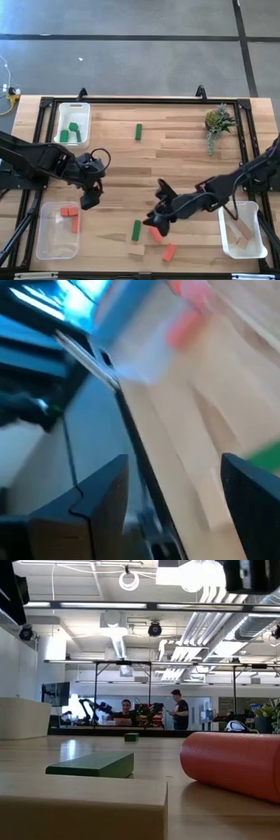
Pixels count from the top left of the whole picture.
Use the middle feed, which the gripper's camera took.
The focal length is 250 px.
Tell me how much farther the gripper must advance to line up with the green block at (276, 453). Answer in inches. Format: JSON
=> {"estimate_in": 4.9}
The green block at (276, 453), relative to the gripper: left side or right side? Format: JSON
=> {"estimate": "right"}
